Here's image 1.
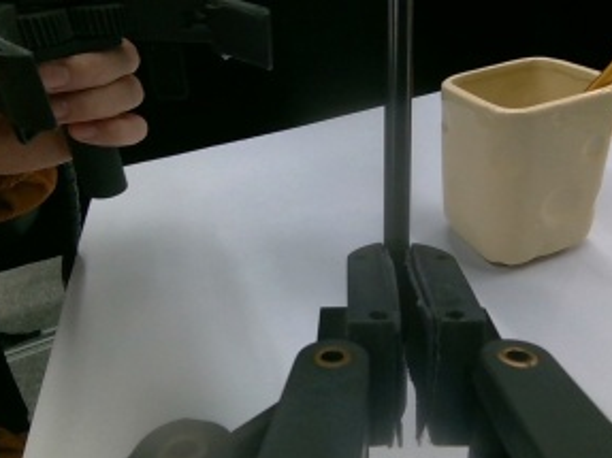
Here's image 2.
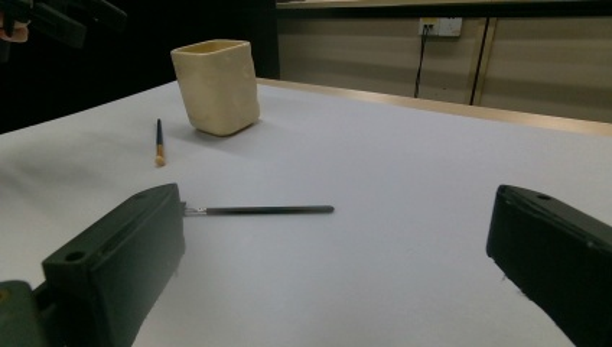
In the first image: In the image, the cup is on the right.
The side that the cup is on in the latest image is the left.
